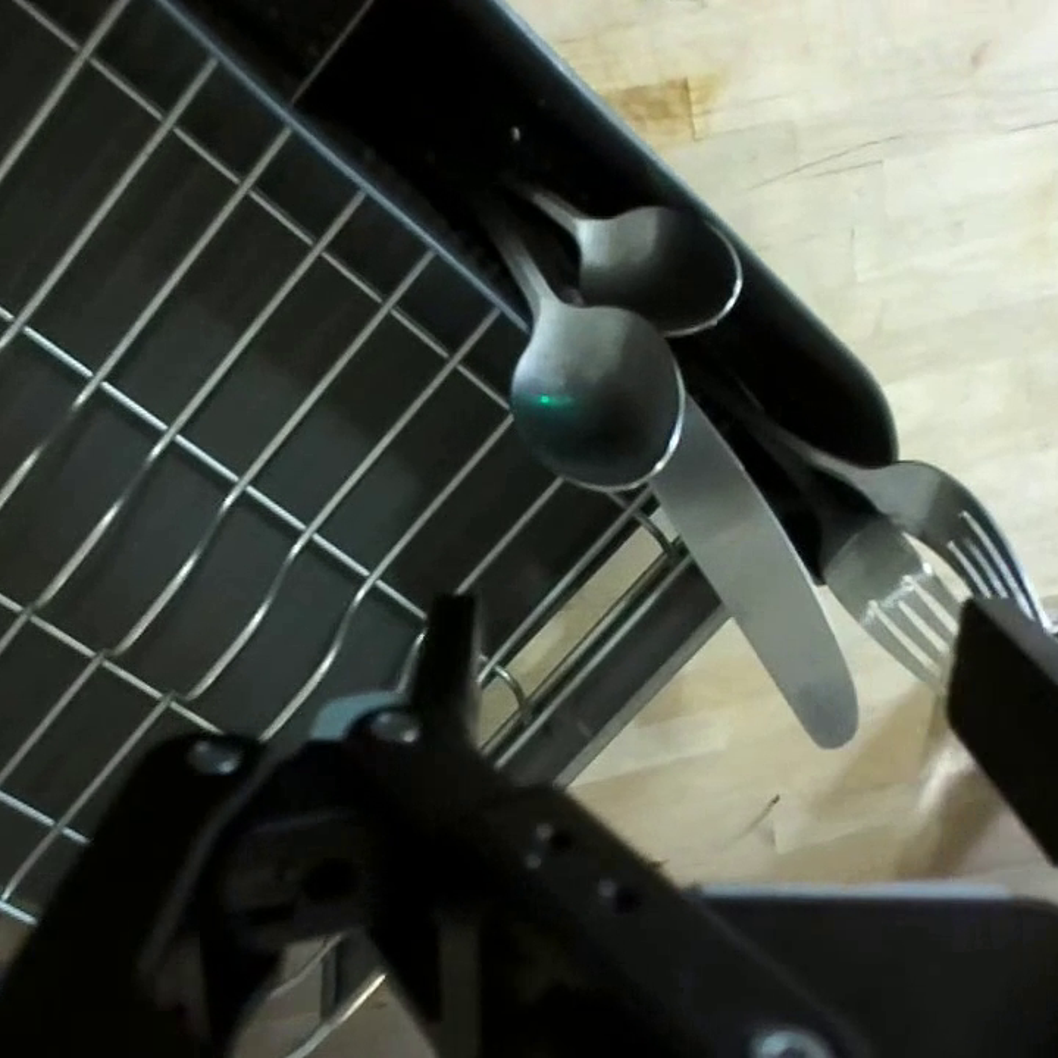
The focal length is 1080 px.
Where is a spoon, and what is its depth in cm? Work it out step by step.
Location: (600, 394)
Edges: (520, 357), (660, 336)
Size in the image = sqrt((660 - 520)^2 + (357 - 336)^2) = 142 px
Physical size: about 3.4 cm
Depth = focal length * physical size / size in the image = 1080 * 3.4 / 142 = 25.9 cm
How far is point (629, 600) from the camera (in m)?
0.42
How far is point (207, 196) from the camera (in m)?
0.36
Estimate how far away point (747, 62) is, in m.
0.41
